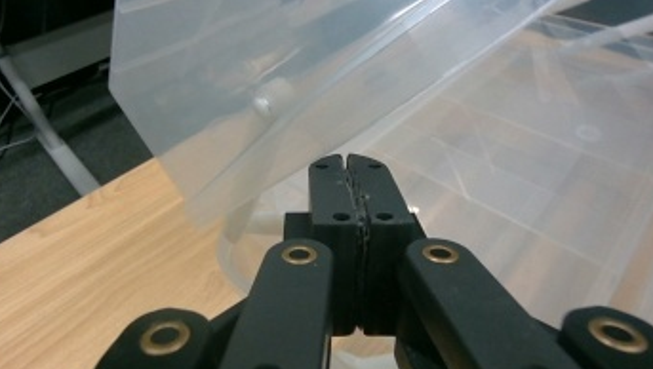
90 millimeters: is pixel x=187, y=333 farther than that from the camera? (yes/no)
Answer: no
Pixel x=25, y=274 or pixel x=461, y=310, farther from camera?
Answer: pixel x=25, y=274
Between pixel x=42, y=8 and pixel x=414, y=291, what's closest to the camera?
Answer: pixel x=414, y=291
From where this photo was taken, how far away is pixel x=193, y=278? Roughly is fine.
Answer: 320 millimeters
